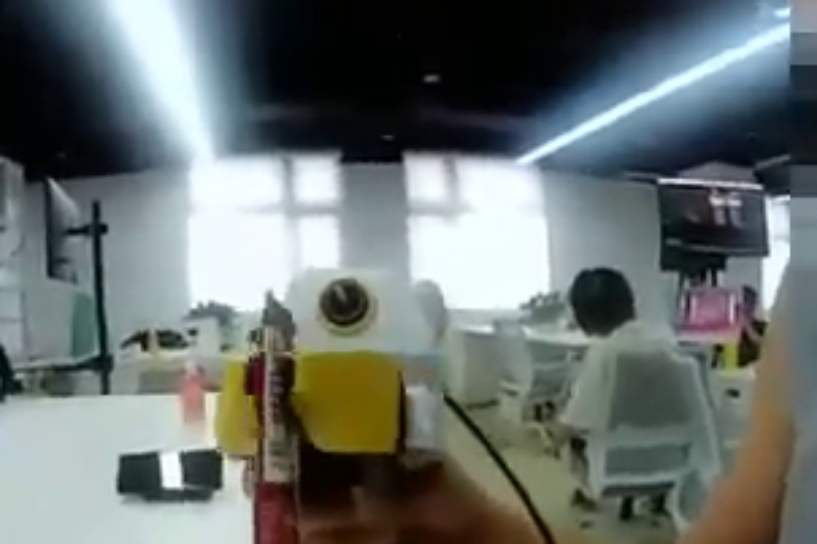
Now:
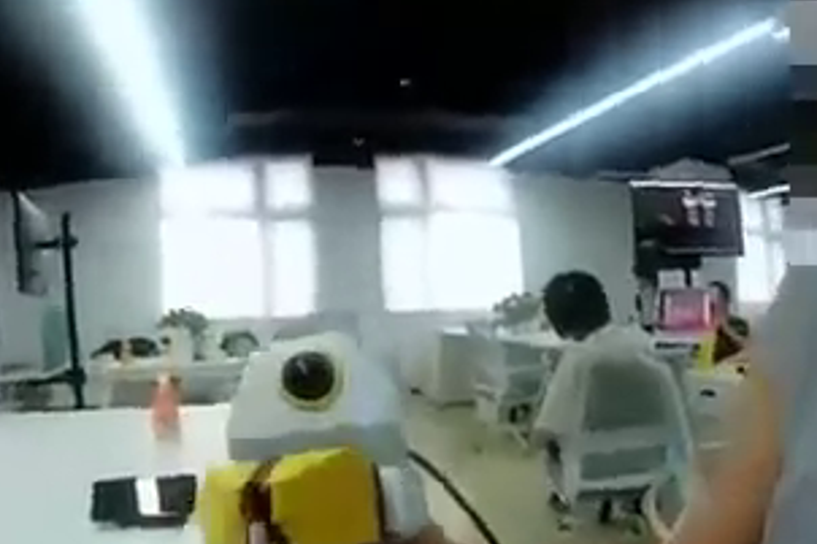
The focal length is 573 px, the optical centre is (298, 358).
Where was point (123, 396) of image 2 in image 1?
[150, 384]
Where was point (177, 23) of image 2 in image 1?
[206, 15]
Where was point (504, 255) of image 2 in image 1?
[531, 253]
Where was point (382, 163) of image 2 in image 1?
[411, 160]
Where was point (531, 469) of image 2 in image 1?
[555, 466]
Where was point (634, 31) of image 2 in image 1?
[661, 29]
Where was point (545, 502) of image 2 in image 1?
[568, 499]
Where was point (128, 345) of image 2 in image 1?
[155, 336]
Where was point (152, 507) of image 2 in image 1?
[175, 480]
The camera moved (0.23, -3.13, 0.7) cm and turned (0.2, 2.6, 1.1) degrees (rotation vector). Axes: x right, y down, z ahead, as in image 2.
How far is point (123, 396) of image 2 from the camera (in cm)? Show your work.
Match in image 1: (150, 384)
Lens distortion: small
Corrected for the turn = (150, 384) rotated by (-0.2, -2.6, -1.1) degrees = (122, 389)
Shift in y = 389 − 396 = -7 px, too small to triangulate
Depth ≈ 325.1 cm
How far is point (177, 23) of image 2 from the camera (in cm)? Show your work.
Match in image 1: (206, 15)
Lens distortion: too large to triangulate
Depth ≈ 271.3 cm
